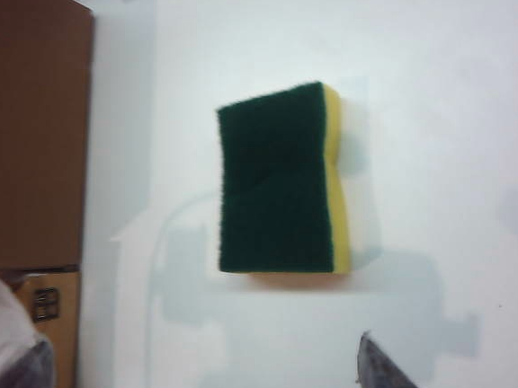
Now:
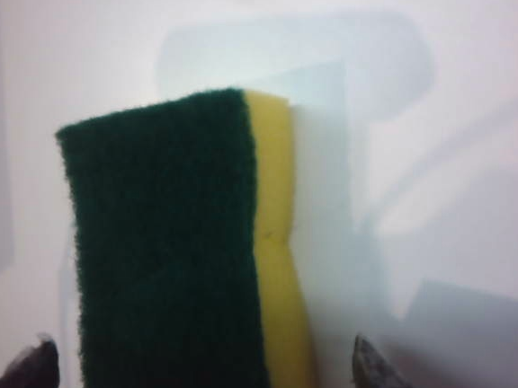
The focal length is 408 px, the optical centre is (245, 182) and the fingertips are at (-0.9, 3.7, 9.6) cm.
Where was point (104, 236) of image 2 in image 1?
[239, 161]
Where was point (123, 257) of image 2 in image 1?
[250, 171]
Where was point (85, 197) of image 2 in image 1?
[230, 142]
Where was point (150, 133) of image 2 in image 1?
[272, 106]
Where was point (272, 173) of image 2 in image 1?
[331, 125]
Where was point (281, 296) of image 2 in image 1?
[334, 192]
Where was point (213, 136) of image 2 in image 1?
[306, 104]
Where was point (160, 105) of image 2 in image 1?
[278, 92]
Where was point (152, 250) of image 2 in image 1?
[267, 165]
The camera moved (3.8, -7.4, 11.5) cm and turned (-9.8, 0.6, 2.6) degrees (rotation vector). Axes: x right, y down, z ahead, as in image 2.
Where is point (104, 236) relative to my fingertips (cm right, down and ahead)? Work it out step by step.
In image 1: (239, 161)
Lens distortion: small
Corrected for the turn = (239, 161) rotated by (9.8, -0.6, -2.6) degrees = (232, 90)
Disparity in y = 90 − 236 = -146 px
Pixels from centre = 90 − 182 = -92 px
Depth = (focal length × move down − pixels from centre × move ahead) / disparity = (408 × (-7.4) − (-92) × 11.5) / (-146) = (-3019.2 − (-1058)) / (-146) = -1961.2 / (-146) = 13.4 cm
Right of the camera = (x − centre x) × depth / focal length = (104 − 245) × 13.4 / 408 = -4.6 cm
Down from the camera = (y − centre y) × depth / focal length = (236 − 182) × 13.4 / 408 = 1.8 cm
From the fingertips = (right, down, depth) − fingertips = (-4.6, 1.8, 13.4) − (-0.9, 3.7, 9.6) = (-3.7, -1.9, 3.8) cm
Between the fingers? no
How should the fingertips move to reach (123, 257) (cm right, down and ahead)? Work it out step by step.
In image 1: (250, 171)
Lens distortion: small
Corrected for the turn = (250, 171) rotated by (9.8, -0.6, -2.6) degrees = (244, 100)
Disparity in y = 100 − 257 = -157 px
Pixels from centre = 100 − 182 = -82 px
Depth = (focal length × move down − pixels from centre × move ahead) / disparity = (408 × (-7.4) − (-82) × 11.5) / (-157) = (-3019.2 − (-943)) / (-157) = -2076.2 / (-157) = 13.2 cm
Right of the camera = (x − centre x) × depth / focal length = (123 − 245) × 13.2 / 408 = -3.9 cm
Down from the camera = (y − centre y) × depth / focal length = (257 − 182) × 13.2 / 408 = 2.4 cm
From the fingertips = (right, down, depth) − fingertips = (-3.9, 2.4, 13.2) − (-0.9, 3.7, 9.6) = (-3.0, -1.3, 3.6) cm
Between the fingers? no
